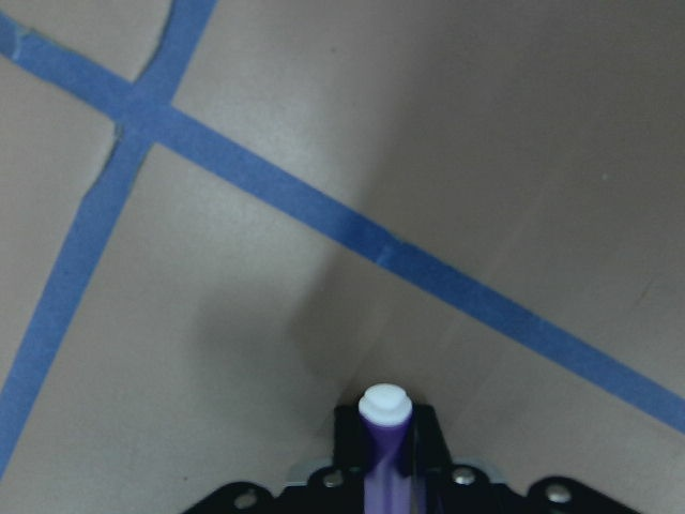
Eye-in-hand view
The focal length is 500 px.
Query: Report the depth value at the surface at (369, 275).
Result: ~138 mm
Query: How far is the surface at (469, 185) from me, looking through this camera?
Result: ~130 mm
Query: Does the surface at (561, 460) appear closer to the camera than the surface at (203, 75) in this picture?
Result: no
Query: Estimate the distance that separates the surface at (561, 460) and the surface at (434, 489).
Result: ~65 mm
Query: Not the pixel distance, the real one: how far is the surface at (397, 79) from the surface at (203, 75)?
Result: ~47 mm
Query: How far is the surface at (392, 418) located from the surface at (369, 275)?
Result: ~40 mm
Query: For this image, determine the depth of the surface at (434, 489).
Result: ~120 mm
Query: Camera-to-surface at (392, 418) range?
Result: ~137 mm
